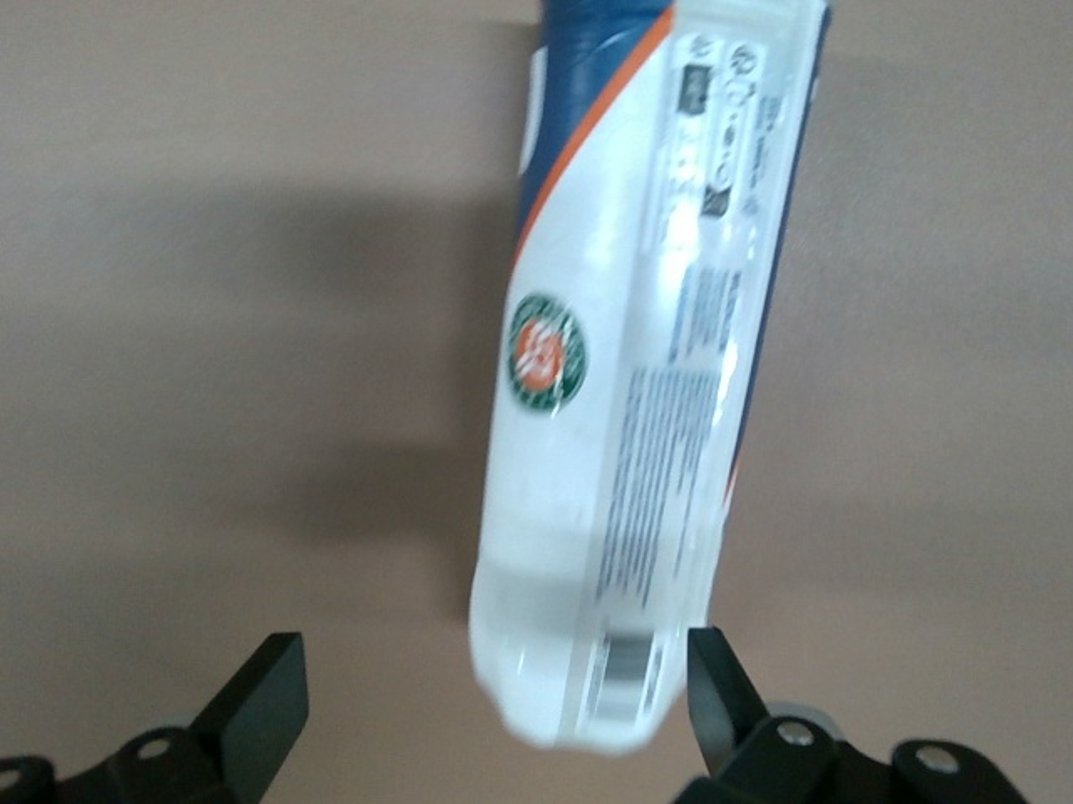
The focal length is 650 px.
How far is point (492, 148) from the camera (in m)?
0.21
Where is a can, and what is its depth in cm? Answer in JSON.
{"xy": [629, 369], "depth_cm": 14.7}
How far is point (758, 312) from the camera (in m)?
0.15
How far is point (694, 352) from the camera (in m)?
0.15
